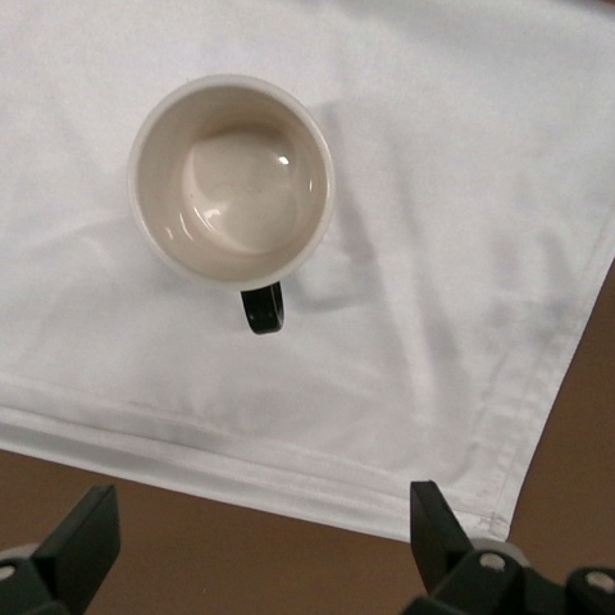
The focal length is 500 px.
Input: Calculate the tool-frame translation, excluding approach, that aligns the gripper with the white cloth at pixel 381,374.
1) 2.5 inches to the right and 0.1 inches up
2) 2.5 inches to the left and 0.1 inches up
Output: 1
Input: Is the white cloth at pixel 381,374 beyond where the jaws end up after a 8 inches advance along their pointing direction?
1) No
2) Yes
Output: 1
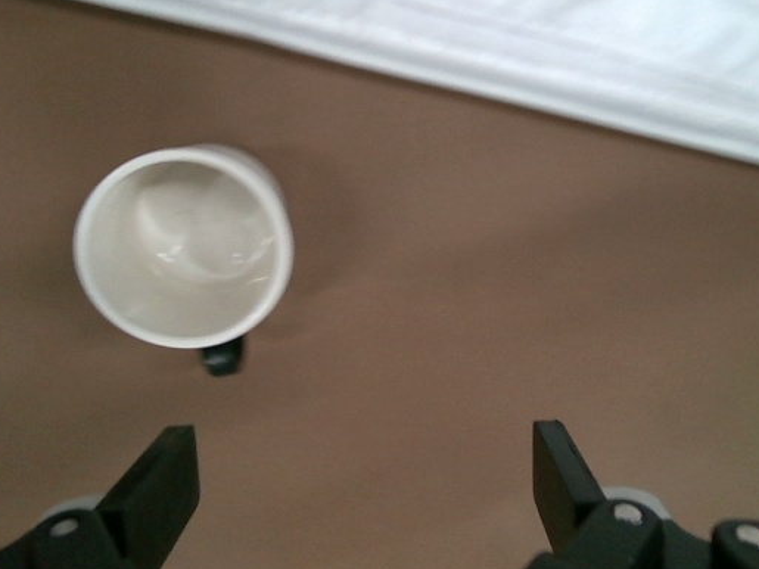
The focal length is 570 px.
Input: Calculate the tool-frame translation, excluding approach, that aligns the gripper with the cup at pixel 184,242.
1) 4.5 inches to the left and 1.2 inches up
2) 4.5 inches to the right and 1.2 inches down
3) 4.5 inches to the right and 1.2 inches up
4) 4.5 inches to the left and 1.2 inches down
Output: 1
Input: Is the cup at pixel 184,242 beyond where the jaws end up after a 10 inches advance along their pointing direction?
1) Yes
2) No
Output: 2
